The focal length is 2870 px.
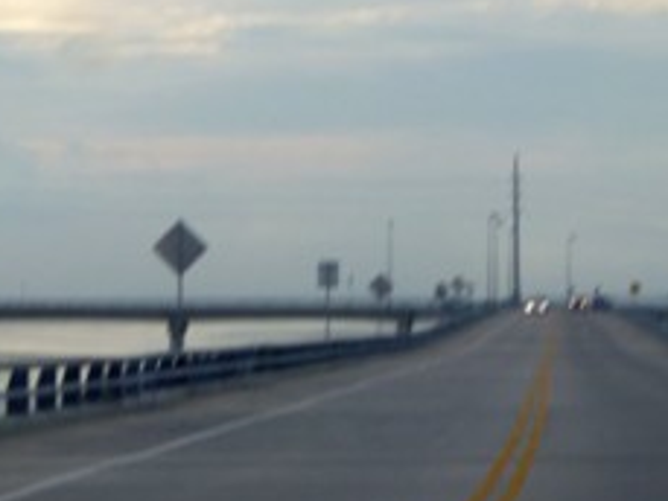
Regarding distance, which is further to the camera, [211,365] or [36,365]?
[211,365]

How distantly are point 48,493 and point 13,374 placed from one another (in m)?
13.2

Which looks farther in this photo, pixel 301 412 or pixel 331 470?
pixel 301 412

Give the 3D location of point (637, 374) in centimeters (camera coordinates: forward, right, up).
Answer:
(7101, 749, -306)

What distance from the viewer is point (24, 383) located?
135ft

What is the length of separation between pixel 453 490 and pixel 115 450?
29.7ft

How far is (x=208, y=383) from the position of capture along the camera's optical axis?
57.9 meters

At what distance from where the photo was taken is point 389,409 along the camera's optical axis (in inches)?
1896

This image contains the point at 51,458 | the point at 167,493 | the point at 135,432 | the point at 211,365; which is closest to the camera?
the point at 167,493

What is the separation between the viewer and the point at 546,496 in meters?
26.5

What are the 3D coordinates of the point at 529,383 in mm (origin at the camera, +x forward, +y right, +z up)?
(62477, 4247, -2884)

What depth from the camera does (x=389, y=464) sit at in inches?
1265

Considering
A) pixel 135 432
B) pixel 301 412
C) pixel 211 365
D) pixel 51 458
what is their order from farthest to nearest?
pixel 211 365
pixel 301 412
pixel 135 432
pixel 51 458

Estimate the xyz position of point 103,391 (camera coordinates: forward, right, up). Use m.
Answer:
(46.85, -3.75, -2.31)

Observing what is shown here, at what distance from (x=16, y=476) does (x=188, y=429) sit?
36.6ft

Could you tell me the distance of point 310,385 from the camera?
207 feet

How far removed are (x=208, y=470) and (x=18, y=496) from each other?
4426 millimetres

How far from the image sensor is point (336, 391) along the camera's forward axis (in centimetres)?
5860

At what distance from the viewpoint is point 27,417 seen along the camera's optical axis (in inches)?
1591

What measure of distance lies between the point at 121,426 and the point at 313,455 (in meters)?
8.62

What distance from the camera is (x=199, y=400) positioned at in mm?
54105

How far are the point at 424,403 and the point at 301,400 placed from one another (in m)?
3.29
